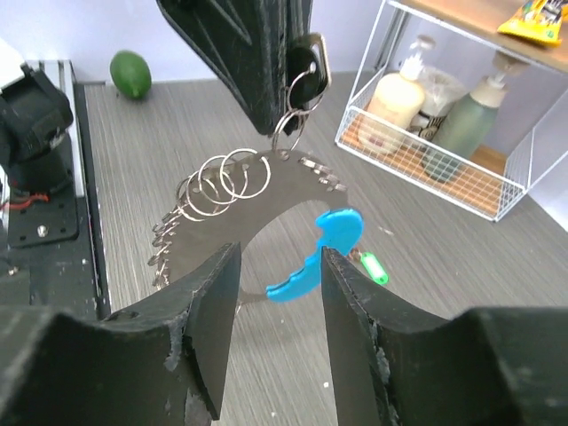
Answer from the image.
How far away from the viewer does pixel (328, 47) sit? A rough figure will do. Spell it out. eighty-two centimetres
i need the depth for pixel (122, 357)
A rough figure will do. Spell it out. five centimetres
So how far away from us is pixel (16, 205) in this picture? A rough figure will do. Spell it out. forty-one centimetres
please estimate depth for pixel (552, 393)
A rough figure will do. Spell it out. three centimetres
